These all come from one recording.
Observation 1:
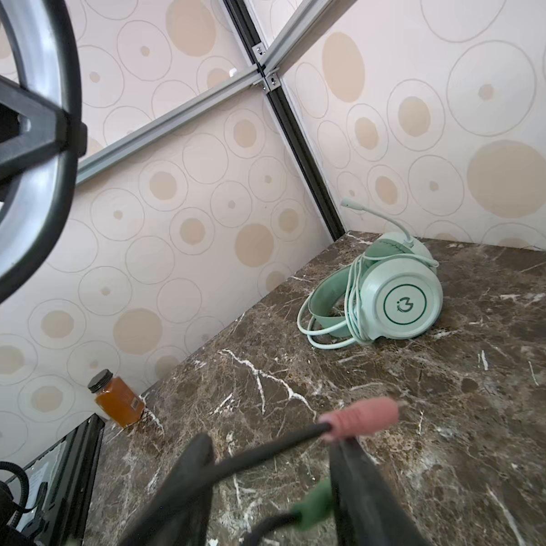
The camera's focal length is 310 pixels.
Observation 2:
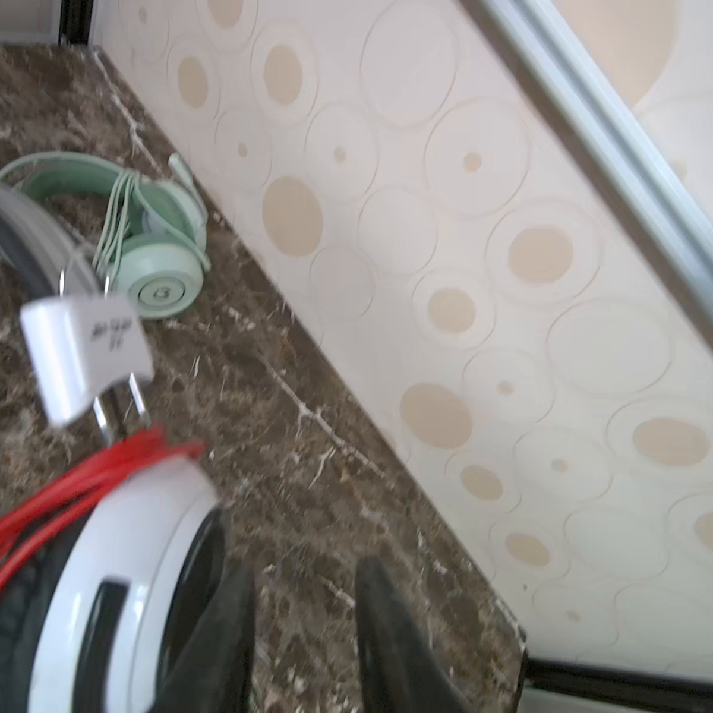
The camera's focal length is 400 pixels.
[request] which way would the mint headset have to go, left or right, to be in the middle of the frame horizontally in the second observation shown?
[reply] right
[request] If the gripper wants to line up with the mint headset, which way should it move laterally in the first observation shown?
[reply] right
